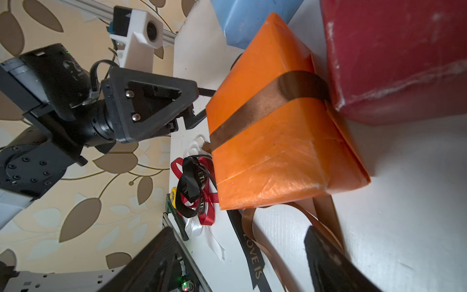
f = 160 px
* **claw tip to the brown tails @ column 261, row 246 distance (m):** 0.168
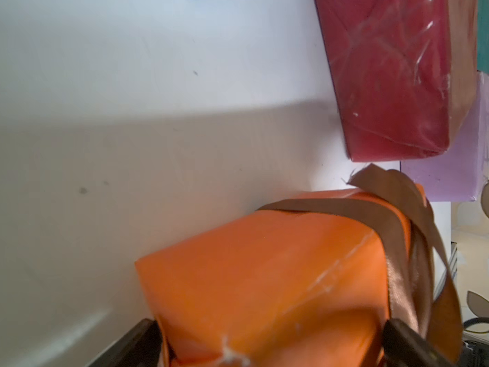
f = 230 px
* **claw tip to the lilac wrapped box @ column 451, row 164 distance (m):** 0.278
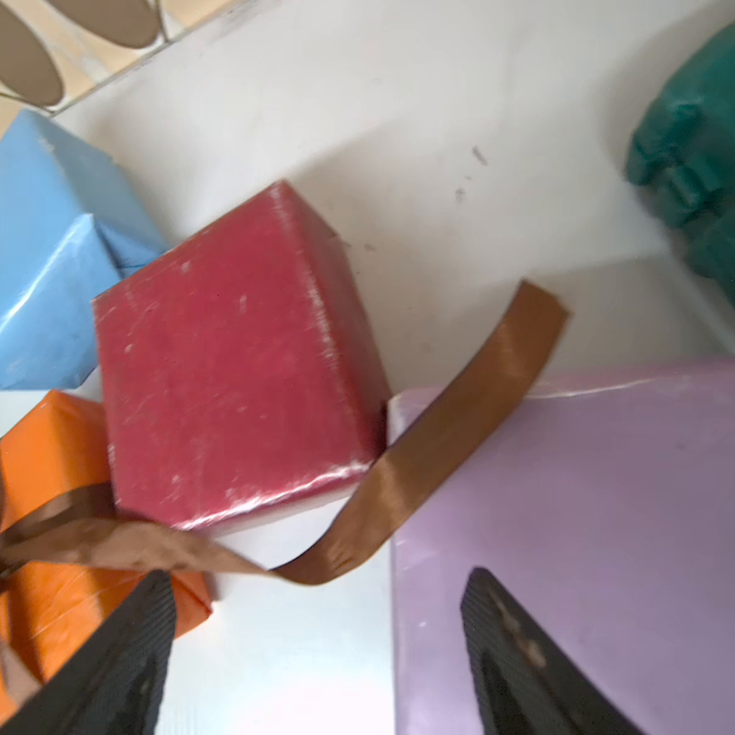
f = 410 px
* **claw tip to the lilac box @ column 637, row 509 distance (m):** 0.100
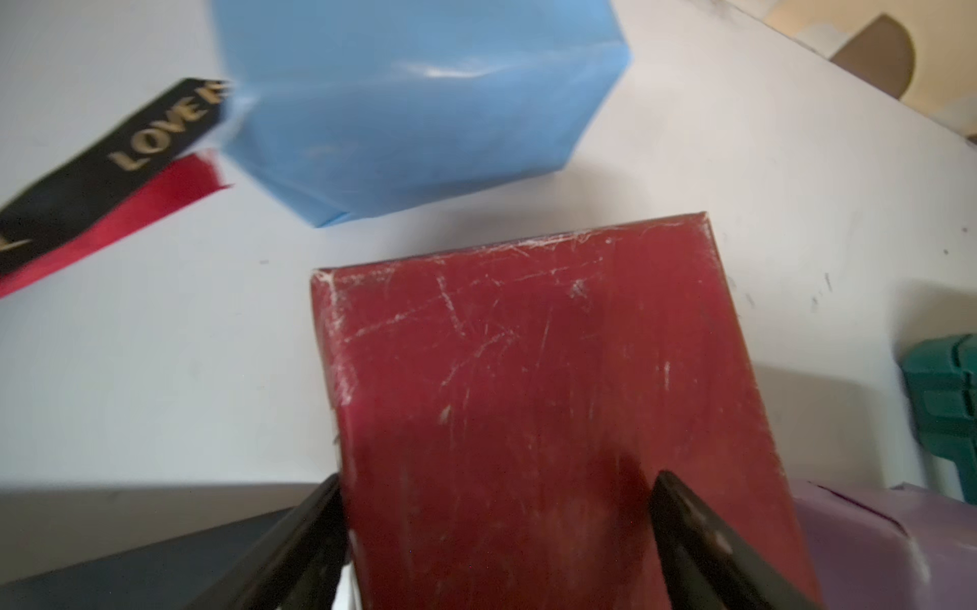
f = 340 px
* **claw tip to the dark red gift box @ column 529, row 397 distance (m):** 0.029
